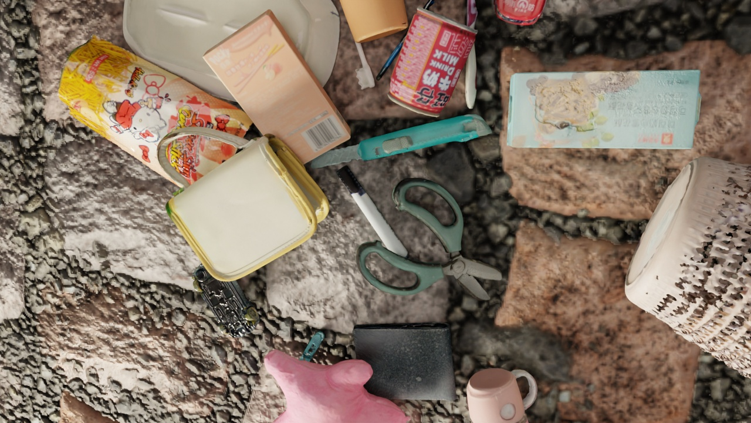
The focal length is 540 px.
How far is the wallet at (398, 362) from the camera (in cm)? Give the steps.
Edges: (355, 356), (452, 356)
True size ≈ 11.7 cm
Size in pixels = 452 - 355 = 97 px
Distance from the camera = focal length · true size / size in pixels = 540 · 11.7 / 97 = 65.1 cm
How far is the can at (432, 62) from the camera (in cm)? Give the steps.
Edges: (448, 18), (411, 111)
True size ≈ 10.2 cm
Size in pixels = √((448 - 411)² + (111 - 18)²) = 100 px
Distance from the camera = focal length · true size / size in pixels = 540 · 10.2 / 100 = 55.1 cm
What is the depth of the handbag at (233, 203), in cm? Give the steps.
Edges: (180, 128), (272, 261)
True size ≈ 18.3 cm
Size in pixels = √((272 - 180)² + (261 - 128)²) = 162 px
Distance from the camera = focal length · true size / size in pixels = 540 · 18.3 / 162 = 61.0 cm
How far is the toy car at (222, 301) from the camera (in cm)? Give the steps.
Edges: (199, 265), (250, 332)
True size ≈ 10.5 cm
Size in pixels = √((250 - 199)² + (332 - 265)²) = 84 px
Distance from the camera = focal length · true size / size in pixels = 540 · 10.5 / 84 = 67.5 cm
